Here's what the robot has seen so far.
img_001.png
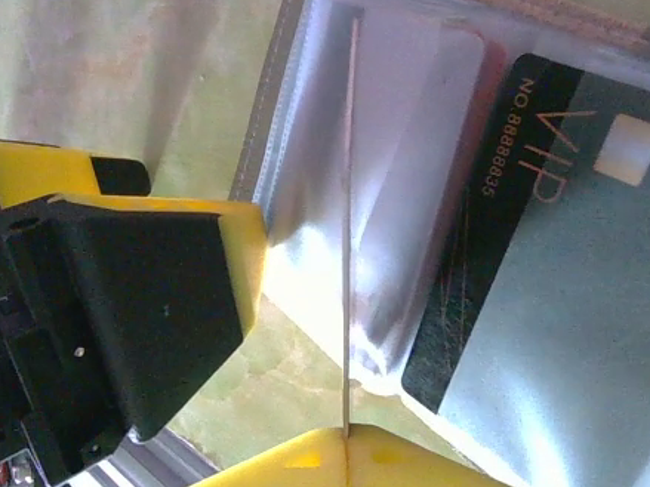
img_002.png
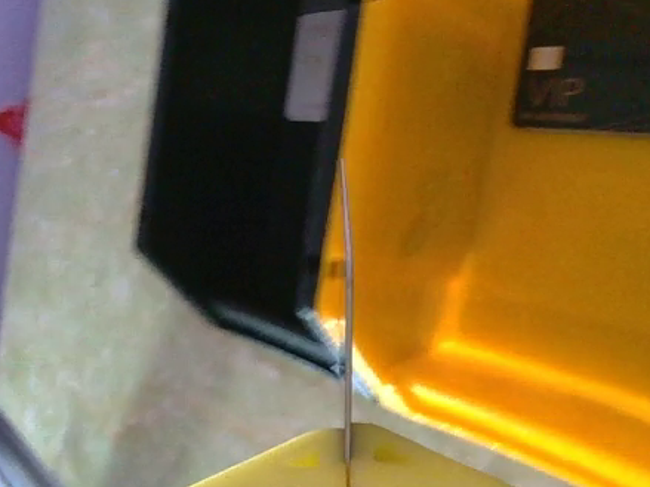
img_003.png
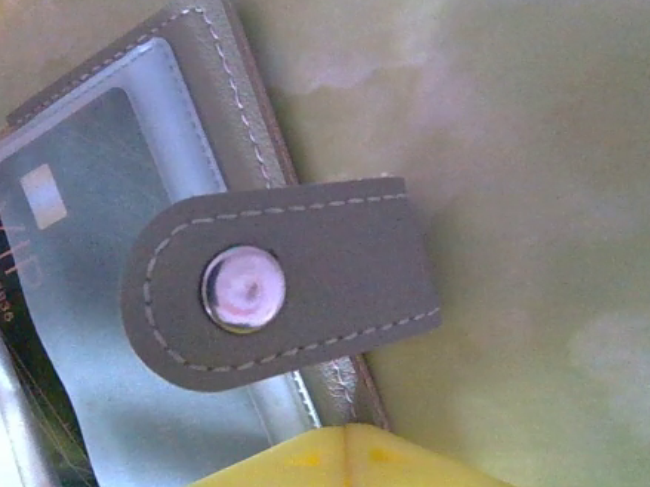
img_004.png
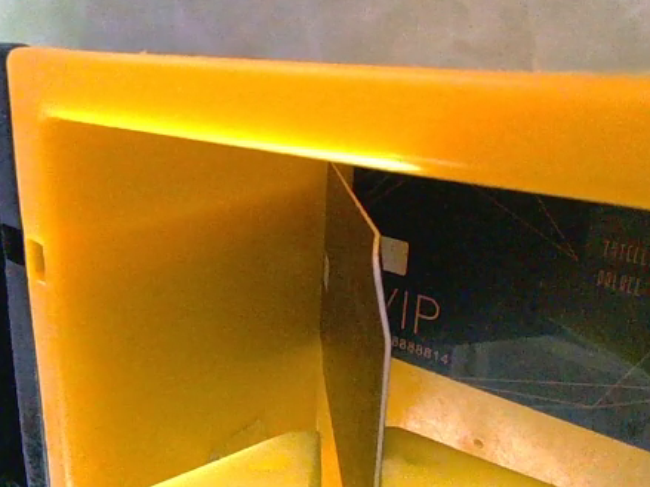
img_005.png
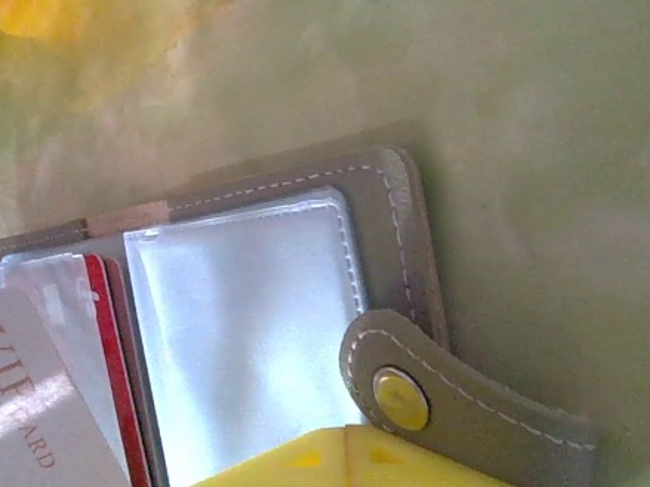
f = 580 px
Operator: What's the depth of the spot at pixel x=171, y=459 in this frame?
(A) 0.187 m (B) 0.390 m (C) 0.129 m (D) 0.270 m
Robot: (C) 0.129 m
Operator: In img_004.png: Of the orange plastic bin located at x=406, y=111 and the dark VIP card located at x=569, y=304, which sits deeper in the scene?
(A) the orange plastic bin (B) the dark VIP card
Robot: (B) the dark VIP card
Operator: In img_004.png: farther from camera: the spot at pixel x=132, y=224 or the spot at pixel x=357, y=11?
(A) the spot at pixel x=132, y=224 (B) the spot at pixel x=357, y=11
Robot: (B) the spot at pixel x=357, y=11
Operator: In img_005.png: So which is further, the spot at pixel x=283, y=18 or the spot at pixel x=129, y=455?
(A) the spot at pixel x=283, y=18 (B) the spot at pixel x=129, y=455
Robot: (B) the spot at pixel x=129, y=455
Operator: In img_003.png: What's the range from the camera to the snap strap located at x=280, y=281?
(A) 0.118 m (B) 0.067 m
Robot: (B) 0.067 m
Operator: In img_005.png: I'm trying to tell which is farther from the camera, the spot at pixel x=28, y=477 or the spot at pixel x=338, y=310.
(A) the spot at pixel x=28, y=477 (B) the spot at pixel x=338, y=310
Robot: (A) the spot at pixel x=28, y=477
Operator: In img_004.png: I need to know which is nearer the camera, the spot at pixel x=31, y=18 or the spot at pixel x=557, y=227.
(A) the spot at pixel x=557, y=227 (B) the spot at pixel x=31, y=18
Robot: (A) the spot at pixel x=557, y=227
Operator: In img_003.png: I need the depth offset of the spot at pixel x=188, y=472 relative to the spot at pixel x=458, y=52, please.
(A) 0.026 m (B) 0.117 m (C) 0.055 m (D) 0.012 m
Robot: (A) 0.026 m
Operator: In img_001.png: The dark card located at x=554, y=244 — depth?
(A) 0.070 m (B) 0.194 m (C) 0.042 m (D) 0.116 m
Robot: (D) 0.116 m
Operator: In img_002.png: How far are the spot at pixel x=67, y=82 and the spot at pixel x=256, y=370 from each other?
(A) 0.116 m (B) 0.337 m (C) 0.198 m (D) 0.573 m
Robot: (B) 0.337 m
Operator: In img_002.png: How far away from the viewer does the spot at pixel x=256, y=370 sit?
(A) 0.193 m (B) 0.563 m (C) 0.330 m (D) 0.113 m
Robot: (C) 0.330 m
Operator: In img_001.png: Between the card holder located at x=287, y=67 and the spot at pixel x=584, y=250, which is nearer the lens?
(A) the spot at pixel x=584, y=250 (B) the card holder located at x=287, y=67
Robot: (A) the spot at pixel x=584, y=250
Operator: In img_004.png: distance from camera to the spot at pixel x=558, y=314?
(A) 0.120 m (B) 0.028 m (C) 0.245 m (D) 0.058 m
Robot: (A) 0.120 m
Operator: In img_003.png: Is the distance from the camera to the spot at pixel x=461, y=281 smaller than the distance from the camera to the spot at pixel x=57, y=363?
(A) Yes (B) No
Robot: (A) Yes
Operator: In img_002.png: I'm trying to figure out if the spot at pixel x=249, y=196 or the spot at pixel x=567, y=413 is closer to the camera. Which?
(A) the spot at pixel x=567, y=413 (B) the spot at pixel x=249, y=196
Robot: (A) the spot at pixel x=567, y=413
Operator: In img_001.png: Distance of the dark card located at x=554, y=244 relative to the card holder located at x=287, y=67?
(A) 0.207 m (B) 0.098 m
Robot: (B) 0.098 m
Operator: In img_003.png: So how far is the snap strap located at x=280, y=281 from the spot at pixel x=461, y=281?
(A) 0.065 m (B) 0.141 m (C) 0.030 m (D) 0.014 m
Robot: (C) 0.030 m
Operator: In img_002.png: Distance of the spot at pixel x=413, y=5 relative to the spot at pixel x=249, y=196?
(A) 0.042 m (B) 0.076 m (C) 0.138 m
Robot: (C) 0.138 m
